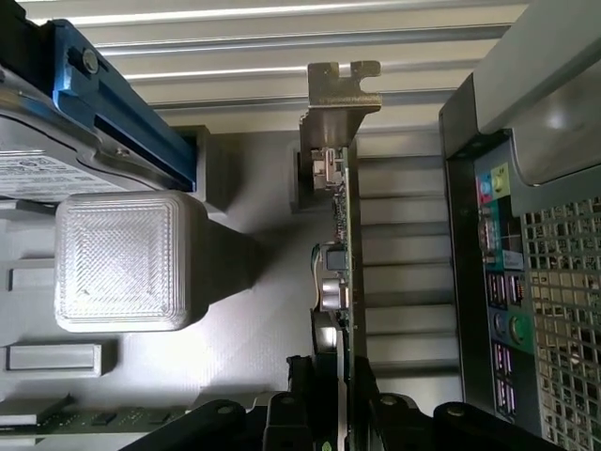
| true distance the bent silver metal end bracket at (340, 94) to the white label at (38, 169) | 4.4 in. |
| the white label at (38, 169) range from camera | 5.2 in. |
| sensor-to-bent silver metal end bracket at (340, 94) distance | 4.4 in. |
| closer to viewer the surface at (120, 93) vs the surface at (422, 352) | The surface at (120, 93). |
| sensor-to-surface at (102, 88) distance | 4.1 in. |
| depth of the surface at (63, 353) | 7.9 in. |
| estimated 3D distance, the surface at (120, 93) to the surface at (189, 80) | 5.1 in. |
